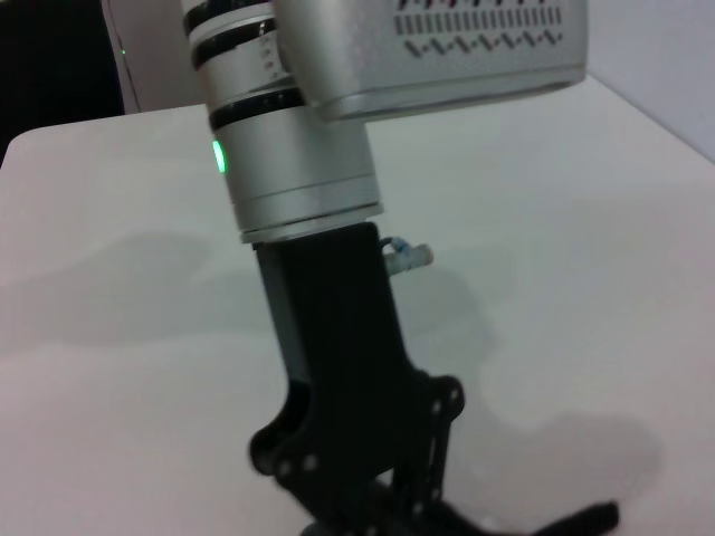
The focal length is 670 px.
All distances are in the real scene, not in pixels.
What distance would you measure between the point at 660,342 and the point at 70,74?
1271mm

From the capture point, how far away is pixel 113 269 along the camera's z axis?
19.08 inches

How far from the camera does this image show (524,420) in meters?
0.371

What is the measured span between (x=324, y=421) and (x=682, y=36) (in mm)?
529

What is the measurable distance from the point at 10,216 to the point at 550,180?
43.7cm

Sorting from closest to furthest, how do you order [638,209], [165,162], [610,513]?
[610,513]
[638,209]
[165,162]

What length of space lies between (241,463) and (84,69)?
126.3 centimetres

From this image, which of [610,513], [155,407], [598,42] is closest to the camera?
[610,513]

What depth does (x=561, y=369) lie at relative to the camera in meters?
0.401

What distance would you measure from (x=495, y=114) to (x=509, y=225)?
190 mm

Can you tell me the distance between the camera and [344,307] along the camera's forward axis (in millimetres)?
234

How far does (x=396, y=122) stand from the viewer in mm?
655

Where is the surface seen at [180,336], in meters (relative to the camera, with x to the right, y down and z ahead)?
(-0.117, 0.042, 0.429)

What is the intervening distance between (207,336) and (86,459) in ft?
0.334

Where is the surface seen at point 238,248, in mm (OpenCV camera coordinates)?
(-94, -16, 501)

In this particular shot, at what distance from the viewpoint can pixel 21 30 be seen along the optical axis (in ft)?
3.899

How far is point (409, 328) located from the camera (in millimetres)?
429

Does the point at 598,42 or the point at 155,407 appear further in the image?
the point at 598,42

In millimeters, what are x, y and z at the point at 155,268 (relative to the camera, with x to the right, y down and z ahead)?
(-149, -1, 484)

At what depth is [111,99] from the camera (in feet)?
4.924

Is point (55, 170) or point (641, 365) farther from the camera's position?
point (55, 170)

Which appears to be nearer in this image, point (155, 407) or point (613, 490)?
point (613, 490)

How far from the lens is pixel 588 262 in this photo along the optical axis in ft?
1.571
